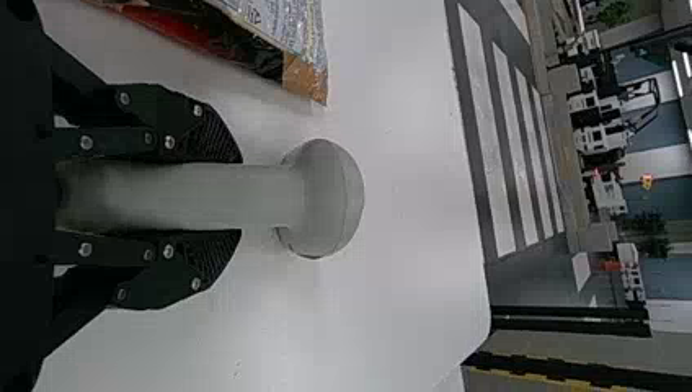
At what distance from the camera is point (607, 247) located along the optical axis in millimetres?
5389

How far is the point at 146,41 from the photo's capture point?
19.0 centimetres

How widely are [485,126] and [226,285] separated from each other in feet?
10.820

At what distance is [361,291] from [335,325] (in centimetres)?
4.0

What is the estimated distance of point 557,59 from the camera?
6.062 m

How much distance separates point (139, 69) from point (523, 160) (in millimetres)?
4425

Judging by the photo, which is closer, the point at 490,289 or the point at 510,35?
the point at 490,289

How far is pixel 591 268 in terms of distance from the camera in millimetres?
7396

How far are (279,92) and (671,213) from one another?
15.354m

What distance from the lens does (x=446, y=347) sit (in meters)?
0.401

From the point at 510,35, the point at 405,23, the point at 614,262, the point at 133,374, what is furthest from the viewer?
the point at 614,262

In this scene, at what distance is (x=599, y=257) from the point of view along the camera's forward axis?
8960 millimetres

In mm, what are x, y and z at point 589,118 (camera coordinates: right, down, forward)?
(5177, -1653, 7637)

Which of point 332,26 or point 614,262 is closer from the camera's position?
point 332,26

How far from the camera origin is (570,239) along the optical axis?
18.498ft

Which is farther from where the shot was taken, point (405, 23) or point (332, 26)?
point (405, 23)

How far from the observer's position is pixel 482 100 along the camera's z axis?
320.6 cm

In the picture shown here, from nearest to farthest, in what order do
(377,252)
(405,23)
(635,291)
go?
(377,252)
(405,23)
(635,291)

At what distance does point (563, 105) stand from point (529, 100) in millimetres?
2581

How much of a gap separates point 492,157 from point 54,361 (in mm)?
3351

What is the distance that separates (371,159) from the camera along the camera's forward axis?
1.125 feet

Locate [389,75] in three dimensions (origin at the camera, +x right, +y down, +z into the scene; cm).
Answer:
(4.2, -13.3, 39.7)

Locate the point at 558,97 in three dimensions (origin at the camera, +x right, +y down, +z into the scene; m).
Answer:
(3.840, -1.803, 6.520)
